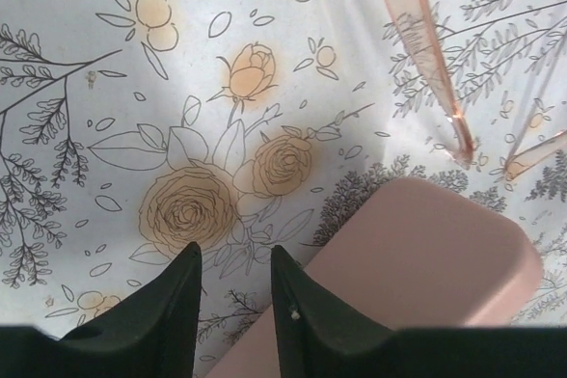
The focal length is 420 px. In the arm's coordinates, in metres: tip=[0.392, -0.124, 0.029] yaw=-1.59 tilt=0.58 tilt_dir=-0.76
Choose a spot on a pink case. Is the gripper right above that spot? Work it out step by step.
Pink case: pixel (429, 261)
Spot straight below the gripper: (216, 224)
Error right in the picture ≈ 0.051 m
Error up in the picture ≈ 0.006 m, ignoring height (the point only appears below the landing spot because of the viewpoint)
Picture right, in the arm's axes = (cos(yaw), sin(yaw)) = (cos(-1.59), sin(-1.59)) = (-0.019, -1.000)
Picture up, in the arm's axes = (-sin(yaw), cos(yaw)) = (1.000, -0.019)
Move = error right × picture right + error up × picture up = 0.051 × (-0.019, -1.000) + 0.006 × (1.000, -0.019) = (0.005, -0.051) m
Goal = tip + move = (0.392, -0.124) + (0.005, -0.051) = (0.397, -0.175) m
Length of the move = √(0.005² + (-0.051)²) = 0.051 m
Lined up (within 0.02 m)? 0.051 ≥ 0.02, so no
